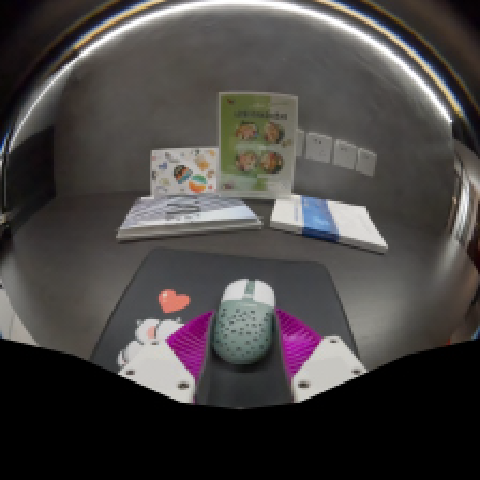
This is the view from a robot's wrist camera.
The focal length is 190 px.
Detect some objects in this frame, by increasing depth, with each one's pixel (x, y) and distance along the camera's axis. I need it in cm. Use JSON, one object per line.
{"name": "black mouse pad", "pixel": [305, 290], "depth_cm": 24.3}
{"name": "striped book", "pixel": [161, 217], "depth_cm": 37.4}
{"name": "white and blue book", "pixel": [352, 226], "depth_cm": 40.7}
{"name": "green food menu", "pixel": [256, 131], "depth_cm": 43.2}
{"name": "white wall socket", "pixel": [318, 146], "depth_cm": 50.5}
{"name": "white wall socket", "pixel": [346, 155], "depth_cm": 51.1}
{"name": "white wall socket", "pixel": [367, 161], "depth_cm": 51.3}
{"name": "white patterned card", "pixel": [191, 170], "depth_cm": 51.9}

